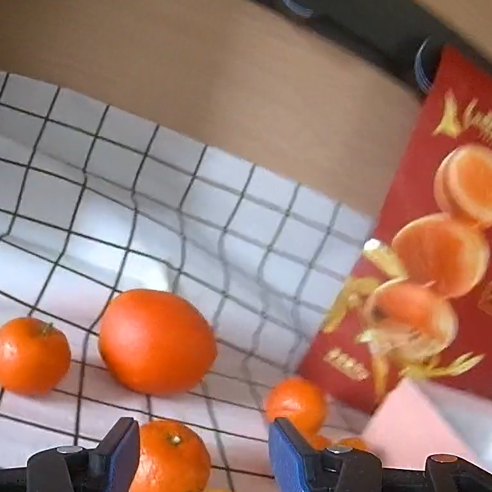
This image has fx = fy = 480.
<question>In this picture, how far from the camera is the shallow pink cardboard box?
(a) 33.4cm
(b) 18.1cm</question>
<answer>a</answer>
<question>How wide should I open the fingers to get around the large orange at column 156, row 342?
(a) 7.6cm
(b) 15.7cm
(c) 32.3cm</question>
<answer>a</answer>
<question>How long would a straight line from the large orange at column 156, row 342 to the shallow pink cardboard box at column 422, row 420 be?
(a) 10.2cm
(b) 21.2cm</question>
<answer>b</answer>
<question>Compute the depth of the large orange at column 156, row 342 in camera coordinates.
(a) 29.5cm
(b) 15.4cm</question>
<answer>a</answer>
